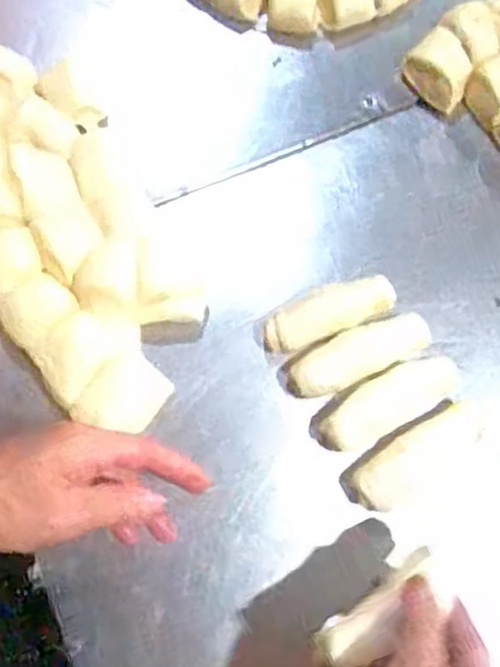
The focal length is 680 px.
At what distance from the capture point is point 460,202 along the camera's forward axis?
0.579 m

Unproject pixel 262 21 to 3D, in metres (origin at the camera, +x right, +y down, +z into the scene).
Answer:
(0.012, -0.300, 0.627)

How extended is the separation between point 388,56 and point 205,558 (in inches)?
18.35

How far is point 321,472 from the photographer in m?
0.503

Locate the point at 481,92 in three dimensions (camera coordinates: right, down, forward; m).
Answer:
(0.204, -0.215, 0.598)

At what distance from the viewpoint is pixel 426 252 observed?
22.13 inches

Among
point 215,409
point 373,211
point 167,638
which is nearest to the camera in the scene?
point 167,638

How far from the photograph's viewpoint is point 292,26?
62.0 cm

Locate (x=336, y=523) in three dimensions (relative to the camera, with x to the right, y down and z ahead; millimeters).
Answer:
(59, 131, 493)

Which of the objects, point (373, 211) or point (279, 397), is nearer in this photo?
point (279, 397)

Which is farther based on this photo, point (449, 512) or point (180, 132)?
point (180, 132)

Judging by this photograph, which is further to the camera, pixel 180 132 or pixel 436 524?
pixel 180 132

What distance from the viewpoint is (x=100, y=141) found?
56.8 cm

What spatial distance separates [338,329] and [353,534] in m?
0.145

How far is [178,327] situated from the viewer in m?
0.526

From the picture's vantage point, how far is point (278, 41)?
624 mm

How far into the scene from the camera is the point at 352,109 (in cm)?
61.0

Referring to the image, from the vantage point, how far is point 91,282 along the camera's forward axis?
0.513 meters

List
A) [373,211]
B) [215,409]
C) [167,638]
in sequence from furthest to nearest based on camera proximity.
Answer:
[373,211] → [215,409] → [167,638]

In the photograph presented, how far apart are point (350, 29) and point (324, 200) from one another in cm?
17.7

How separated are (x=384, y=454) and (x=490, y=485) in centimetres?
8.0

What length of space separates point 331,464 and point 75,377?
0.199 metres

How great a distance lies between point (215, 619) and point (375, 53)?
49.7 cm
